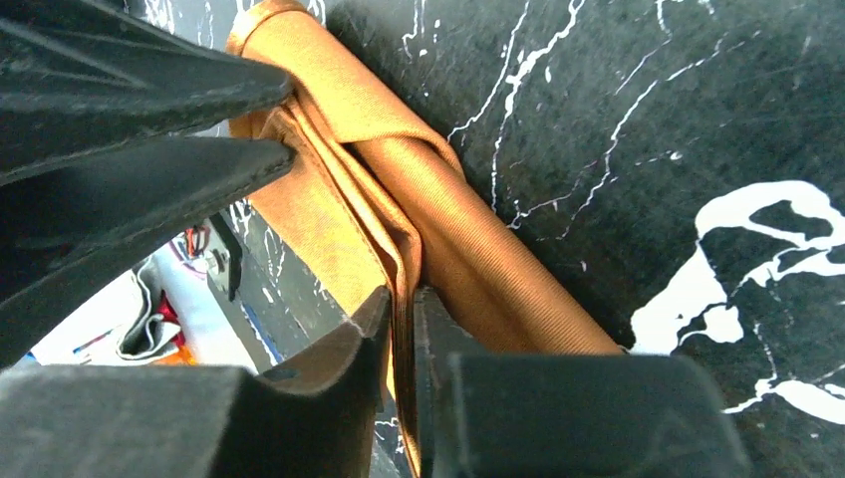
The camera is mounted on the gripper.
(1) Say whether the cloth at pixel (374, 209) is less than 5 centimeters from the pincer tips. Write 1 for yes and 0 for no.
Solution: 1
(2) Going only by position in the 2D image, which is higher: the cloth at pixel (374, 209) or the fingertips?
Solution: the cloth at pixel (374, 209)
